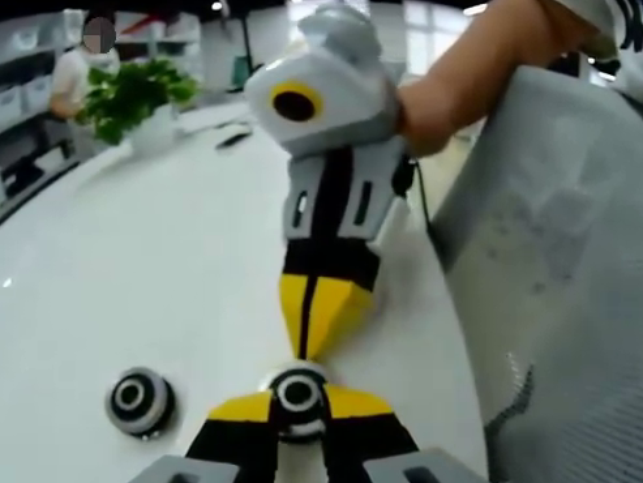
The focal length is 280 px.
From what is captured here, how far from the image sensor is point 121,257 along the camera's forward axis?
0.244 m

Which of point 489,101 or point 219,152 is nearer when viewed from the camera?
point 489,101

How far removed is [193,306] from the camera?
0.188 meters

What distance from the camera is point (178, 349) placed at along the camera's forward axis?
15.6 centimetres

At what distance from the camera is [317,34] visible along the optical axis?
11.9cm

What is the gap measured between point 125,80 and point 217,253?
24.76 inches

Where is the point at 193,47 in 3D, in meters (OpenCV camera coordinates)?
(-1.844, -3.047, 3.167)

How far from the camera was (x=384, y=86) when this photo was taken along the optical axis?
0.132m

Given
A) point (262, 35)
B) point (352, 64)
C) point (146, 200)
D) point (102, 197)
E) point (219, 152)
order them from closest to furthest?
point (352, 64)
point (146, 200)
point (102, 197)
point (219, 152)
point (262, 35)

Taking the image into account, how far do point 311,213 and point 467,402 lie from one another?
145 mm

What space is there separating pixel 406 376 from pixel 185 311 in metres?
0.159

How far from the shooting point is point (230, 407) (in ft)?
0.269

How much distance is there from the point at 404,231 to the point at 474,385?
0.528ft

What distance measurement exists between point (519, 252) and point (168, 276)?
0.291 m

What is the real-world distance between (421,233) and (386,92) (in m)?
0.156

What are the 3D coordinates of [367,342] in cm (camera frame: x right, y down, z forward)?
(2.9, 6.2, 16.2)

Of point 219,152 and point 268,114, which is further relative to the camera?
point 219,152

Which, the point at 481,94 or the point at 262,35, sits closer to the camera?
the point at 481,94

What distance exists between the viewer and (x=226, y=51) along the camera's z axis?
3.549 m

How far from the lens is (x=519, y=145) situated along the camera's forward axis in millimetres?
177

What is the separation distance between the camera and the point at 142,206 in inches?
13.66

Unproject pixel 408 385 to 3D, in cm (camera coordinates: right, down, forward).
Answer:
(5.1, 7.9, 13.5)

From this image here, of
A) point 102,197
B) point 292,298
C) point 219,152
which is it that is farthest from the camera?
point 219,152
